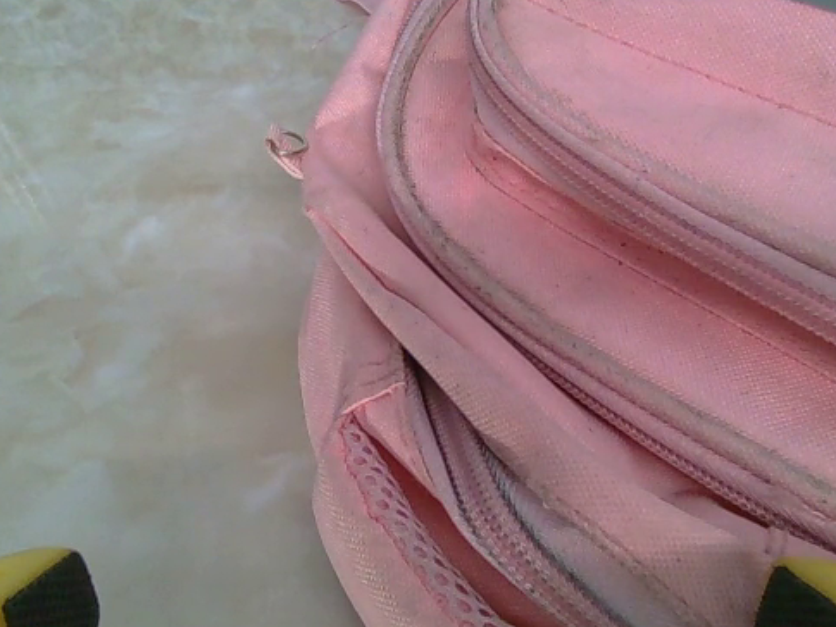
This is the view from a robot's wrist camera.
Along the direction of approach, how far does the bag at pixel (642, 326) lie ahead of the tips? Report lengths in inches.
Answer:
About 1.8 in, forward only.
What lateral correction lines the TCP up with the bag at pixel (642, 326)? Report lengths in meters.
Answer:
Around 0.040 m to the right.
